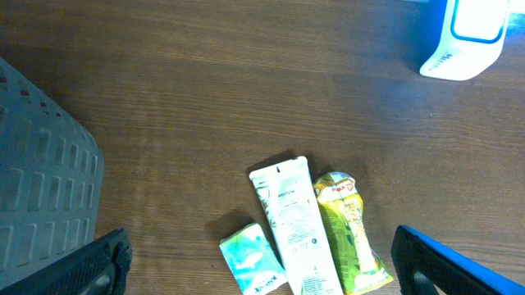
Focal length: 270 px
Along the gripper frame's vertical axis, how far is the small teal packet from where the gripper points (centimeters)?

Approximately 18 cm down.

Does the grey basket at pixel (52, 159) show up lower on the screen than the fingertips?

No.

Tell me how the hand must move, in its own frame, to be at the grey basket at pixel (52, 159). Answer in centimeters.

Move 17 cm left, 3 cm down and 12 cm forward.

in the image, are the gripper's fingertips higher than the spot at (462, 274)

Yes.

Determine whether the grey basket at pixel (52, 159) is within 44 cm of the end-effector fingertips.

Yes.

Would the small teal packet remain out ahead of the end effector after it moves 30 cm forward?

No.

